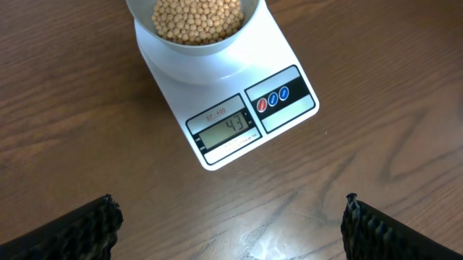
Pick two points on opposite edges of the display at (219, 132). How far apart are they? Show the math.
Real span ≈ 5.1 cm
Edge pixels: (203, 141), (244, 119)
Span in the image = √((244 - 203)² + (141 - 119)²) = 47 px
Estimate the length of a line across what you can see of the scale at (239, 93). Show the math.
Real span ≈ 15.1 cm
Edge pixels: (165, 98), (282, 34)
Span in the image = √((282 - 165)² + (98 - 34)²) = 133 px
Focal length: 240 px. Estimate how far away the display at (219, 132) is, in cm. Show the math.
Depth = focal length · real span / span in the image = 240 · 5.1 / 47 = 26.0 cm
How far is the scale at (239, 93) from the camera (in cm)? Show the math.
Depth = focal length · real span / span in the image = 240 · 15.1 / 133 = 27.2 cm
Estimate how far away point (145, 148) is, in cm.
26.4
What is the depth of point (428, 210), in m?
0.28
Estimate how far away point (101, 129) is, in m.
0.26
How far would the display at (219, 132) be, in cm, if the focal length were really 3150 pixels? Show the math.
Depth = focal length · real span / span in the image = 3150 · 5.1 / 47 = 341.8 cm
